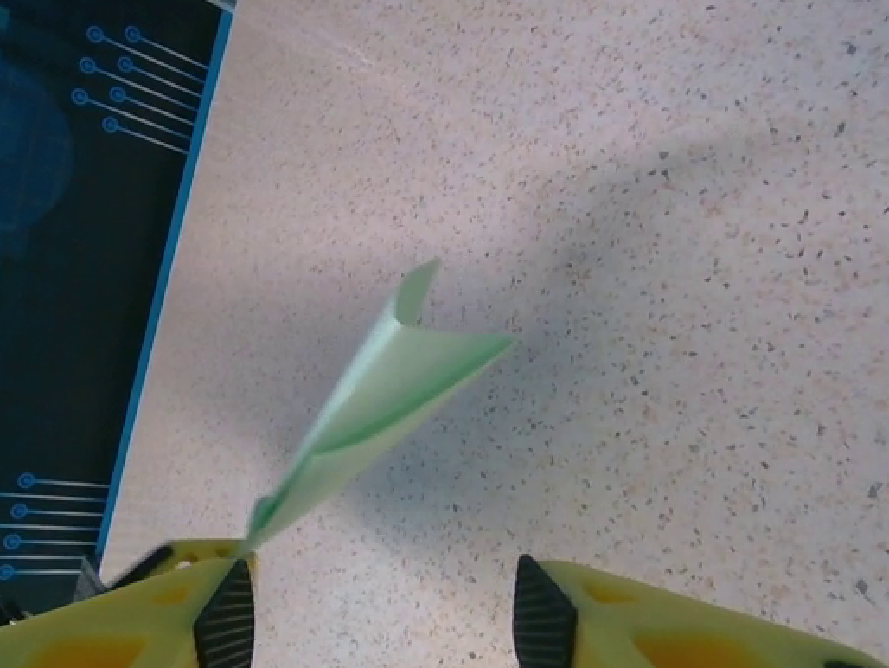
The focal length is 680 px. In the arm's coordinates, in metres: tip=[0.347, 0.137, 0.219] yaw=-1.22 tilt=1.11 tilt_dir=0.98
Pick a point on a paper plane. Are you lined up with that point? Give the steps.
Paper plane: pixel (381, 391)
Spot straight below the gripper: (878, 584)
Offset right in the image ≈ -0.116 m
Offset up in the image ≈ 0.071 m
Image right, in the arm's axes = (cos(yaw), sin(yaw)) = (cos(-1.22), sin(-1.22)) = (0.344, -0.939)
Image up, in the arm's axes = (-sin(yaw), cos(yaw)) = (0.939, 0.344)
Move = offset right × image right + offset up × image up = -0.116 × (0.344, -0.939) + 0.071 × (0.939, 0.344) = (0.027, 0.133) m
Target = tip + move = (0.347, 0.137) + (0.027, 0.133) = (0.374, 0.270) m
Length of the move = √(0.027² + 0.133²) = 0.136 m
Lined up (within 0.02 m)? 0.136 ≥ 0.02, so no
